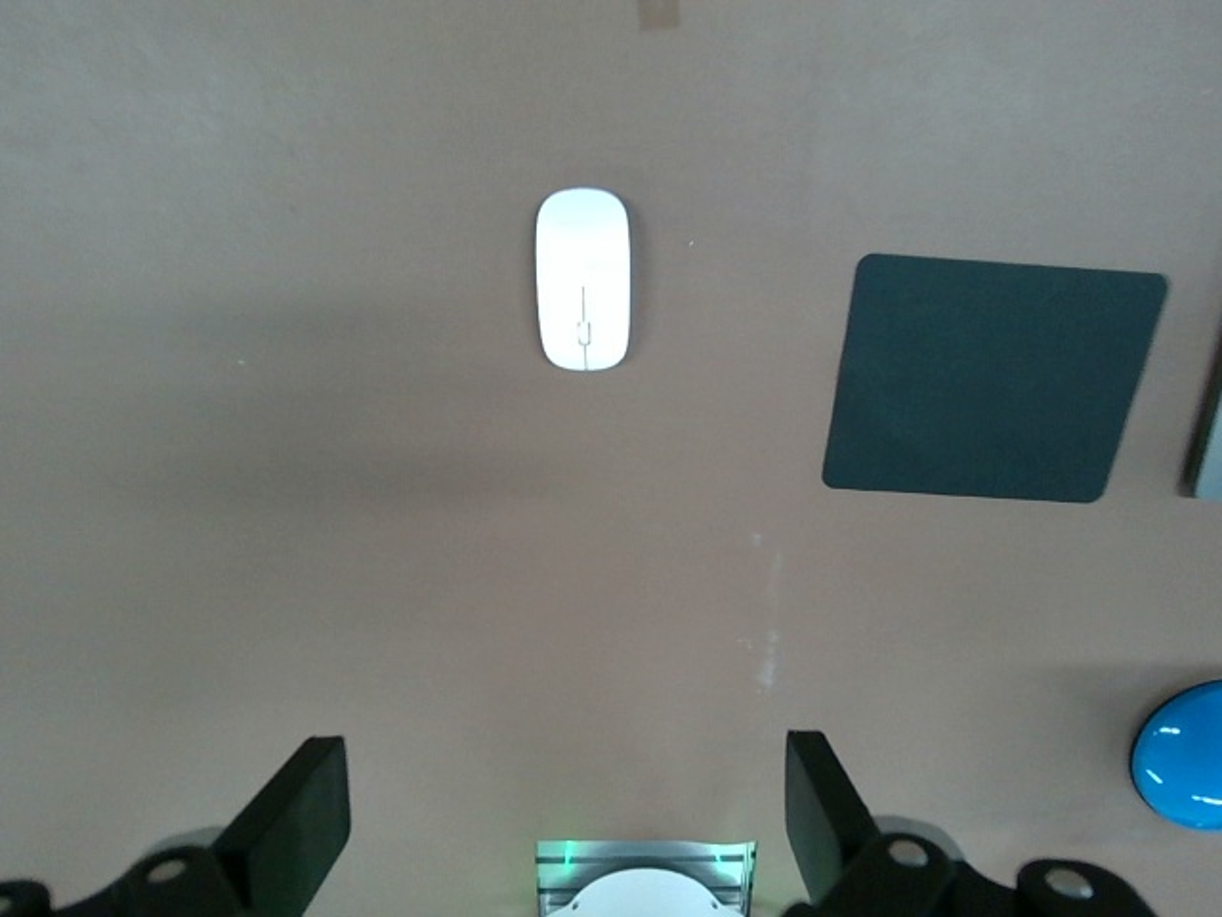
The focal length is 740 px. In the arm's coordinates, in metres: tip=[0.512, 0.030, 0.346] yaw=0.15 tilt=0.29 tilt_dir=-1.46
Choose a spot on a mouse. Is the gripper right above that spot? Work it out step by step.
Mouse: pixel (583, 247)
Where the gripper would land: (605, 365)
Gap right in the picture ≈ -0.012 m
Gap up in the picture ≈ 0.075 m
Picture right, in the arm's axes = (cos(yaw), sin(yaw)) = (cos(0.15), sin(0.15)) = (0.989, 0.149)
Picture up, in the arm's axes = (-sin(yaw), cos(yaw)) = (-0.149, 0.989)
Move = gap right · picture right + gap up · picture up = -0.012 · (0.989, 0.149) + 0.075 · (-0.149, 0.989) = (-0.023, 0.072) m
New position = tip + move = (0.512, 0.030) + (-0.023, 0.072) = (0.489, 0.102) m
Length of the move = √((-0.023)² + 0.072²) = 0.076 m
Lined up (within 0.02 m)? 0.076 ≥ 0.02, so no
